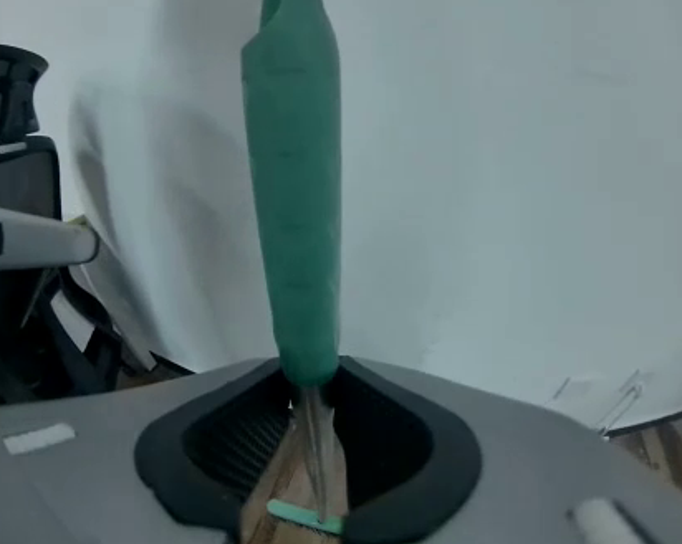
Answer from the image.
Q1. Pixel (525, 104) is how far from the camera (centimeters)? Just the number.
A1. 23.4

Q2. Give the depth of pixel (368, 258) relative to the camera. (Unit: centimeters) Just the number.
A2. 41.0

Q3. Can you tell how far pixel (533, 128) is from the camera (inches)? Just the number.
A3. 9.7

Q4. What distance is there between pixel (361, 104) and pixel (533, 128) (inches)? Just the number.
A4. 8.8

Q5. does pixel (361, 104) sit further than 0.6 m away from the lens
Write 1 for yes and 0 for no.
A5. 0

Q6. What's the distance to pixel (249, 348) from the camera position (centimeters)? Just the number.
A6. 66.3

